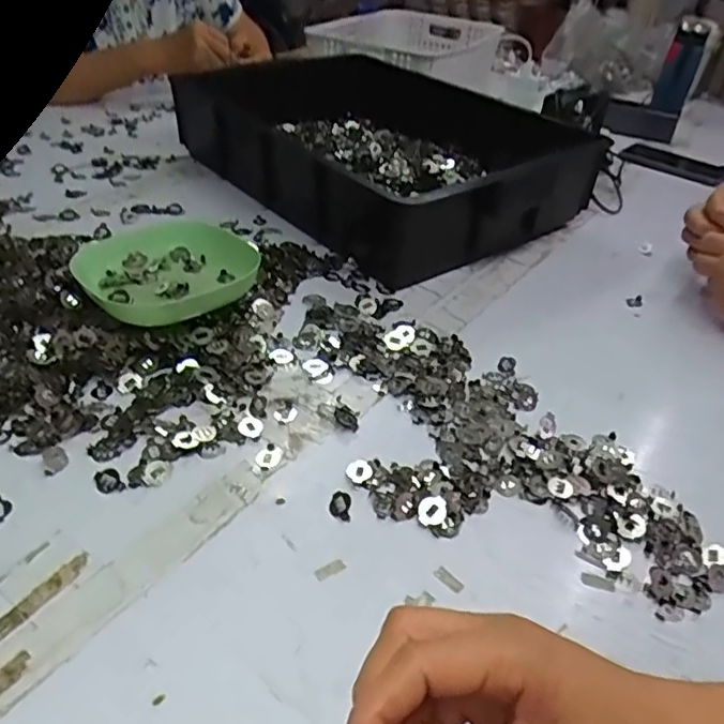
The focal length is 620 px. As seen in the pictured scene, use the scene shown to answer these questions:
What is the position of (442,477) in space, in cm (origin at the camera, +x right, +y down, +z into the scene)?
(5.6, 7.9, 43.0)

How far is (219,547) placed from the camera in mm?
380

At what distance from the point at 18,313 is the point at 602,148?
2.279ft

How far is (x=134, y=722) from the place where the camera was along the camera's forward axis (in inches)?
11.75

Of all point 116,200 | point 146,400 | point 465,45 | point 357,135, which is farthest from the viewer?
point 465,45

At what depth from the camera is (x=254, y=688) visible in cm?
31.4

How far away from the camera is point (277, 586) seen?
1.185ft

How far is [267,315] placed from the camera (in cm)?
58.2

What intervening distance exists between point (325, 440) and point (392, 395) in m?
0.075

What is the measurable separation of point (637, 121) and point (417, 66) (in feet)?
1.557

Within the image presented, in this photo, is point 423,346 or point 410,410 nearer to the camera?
point 410,410

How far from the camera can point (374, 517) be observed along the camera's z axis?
405mm

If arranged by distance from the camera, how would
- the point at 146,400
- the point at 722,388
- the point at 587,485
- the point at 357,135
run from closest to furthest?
1. the point at 587,485
2. the point at 146,400
3. the point at 722,388
4. the point at 357,135

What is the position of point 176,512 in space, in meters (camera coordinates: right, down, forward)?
(-0.119, 0.096, 0.400)

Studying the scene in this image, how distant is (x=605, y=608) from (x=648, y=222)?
0.921 meters

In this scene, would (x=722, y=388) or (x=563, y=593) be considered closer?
(x=563, y=593)

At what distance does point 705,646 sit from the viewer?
1.147 ft

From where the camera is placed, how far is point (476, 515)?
16.19 inches

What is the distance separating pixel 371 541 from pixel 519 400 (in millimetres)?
188

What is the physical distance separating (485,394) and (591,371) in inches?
4.32

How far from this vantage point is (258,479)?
0.427 m

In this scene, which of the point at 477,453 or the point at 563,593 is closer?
the point at 563,593

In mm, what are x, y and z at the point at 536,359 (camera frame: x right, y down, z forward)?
(154, -2, 551)
